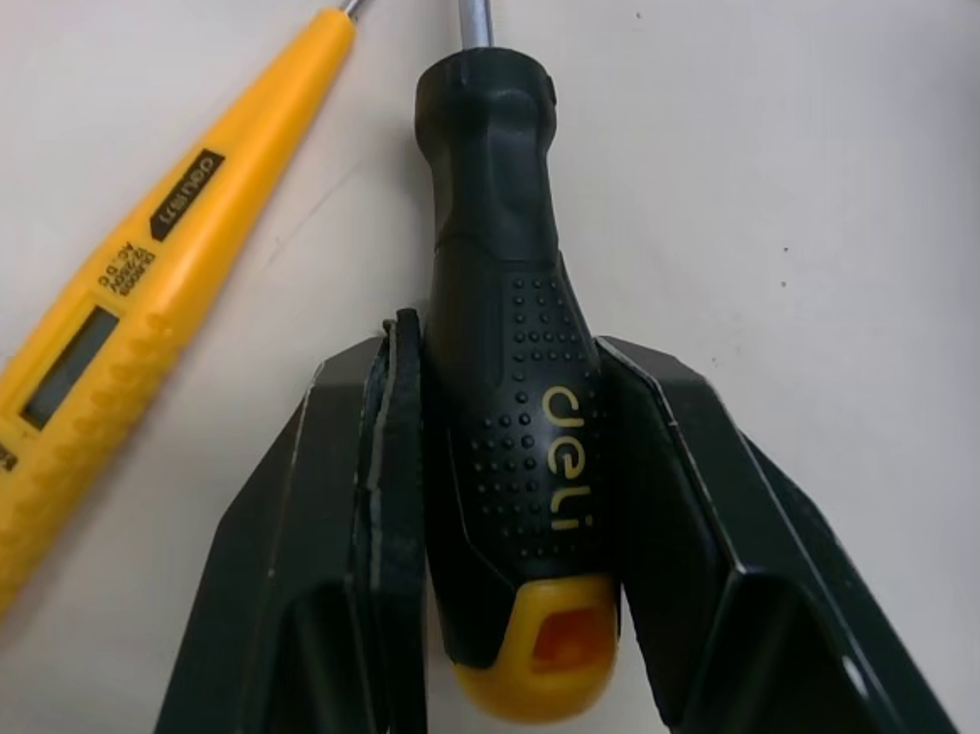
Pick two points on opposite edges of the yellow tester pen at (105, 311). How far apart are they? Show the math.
Real size ≈ 1.9 cm
Endpoints: (67, 285), (177, 361)
Size in pixels = sqrt((177 - 67)^2 + (361 - 285)^2) = 134 px
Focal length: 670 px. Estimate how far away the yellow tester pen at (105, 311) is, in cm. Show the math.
Depth = focal length * real size / size in pixels = 670 * 1.9 / 134 = 9.5 cm
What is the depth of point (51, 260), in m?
0.106
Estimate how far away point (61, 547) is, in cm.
9.5
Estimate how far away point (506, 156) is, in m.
0.097
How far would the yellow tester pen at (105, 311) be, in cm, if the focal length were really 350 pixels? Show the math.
Depth = focal length * real size / size in pixels = 350 * 1.9 / 134 = 5.0 cm
